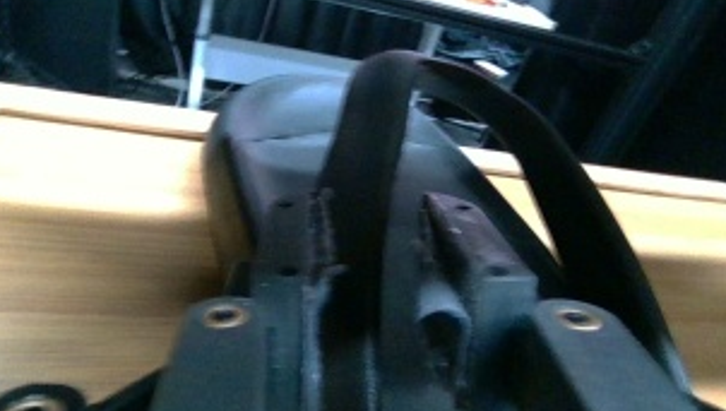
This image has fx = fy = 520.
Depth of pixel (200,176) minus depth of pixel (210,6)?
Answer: -129 centimetres
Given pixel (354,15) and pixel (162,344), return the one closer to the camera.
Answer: pixel (162,344)
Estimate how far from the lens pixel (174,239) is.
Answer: 17 centimetres
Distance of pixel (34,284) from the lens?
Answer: 14 centimetres
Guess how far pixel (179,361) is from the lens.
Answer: 6 centimetres
